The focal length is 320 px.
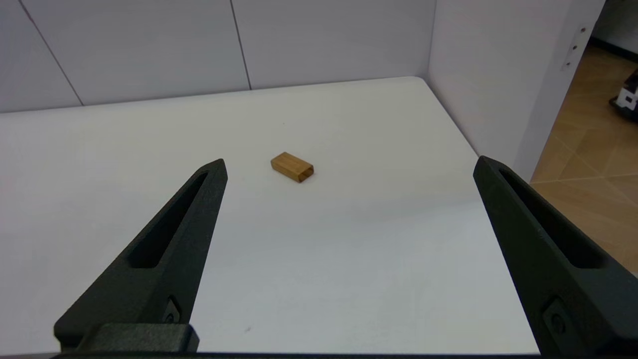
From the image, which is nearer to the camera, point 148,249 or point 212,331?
point 148,249

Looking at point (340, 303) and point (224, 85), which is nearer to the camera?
point (340, 303)

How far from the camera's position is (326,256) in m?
0.329

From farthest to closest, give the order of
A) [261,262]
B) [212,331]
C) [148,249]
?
1. [261,262]
2. [212,331]
3. [148,249]

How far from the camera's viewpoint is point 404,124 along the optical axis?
1.704 ft

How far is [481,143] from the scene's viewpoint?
1.437 ft

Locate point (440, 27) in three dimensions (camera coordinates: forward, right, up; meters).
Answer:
(0.571, 0.214, 0.276)

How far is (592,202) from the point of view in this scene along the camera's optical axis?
4.841 feet

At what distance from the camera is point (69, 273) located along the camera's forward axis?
0.339 meters

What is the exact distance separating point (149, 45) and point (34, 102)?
30.6cm

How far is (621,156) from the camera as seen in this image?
5.591 feet

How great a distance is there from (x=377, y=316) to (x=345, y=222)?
0.115m

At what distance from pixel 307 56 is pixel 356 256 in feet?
1.488

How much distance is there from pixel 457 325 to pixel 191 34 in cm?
63.2

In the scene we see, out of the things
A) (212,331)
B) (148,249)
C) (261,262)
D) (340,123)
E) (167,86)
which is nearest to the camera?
(148,249)

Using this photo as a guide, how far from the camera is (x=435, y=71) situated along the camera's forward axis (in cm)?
61.7

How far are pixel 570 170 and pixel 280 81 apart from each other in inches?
67.36

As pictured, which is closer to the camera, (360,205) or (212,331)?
(212,331)

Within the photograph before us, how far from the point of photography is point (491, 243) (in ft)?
1.060

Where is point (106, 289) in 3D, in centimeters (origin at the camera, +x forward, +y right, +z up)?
(7.0, -4.7, -2.3)

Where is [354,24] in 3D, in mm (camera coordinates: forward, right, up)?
(601, 64, 295)

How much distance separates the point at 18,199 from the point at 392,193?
0.518 m

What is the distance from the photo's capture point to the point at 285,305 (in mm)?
289
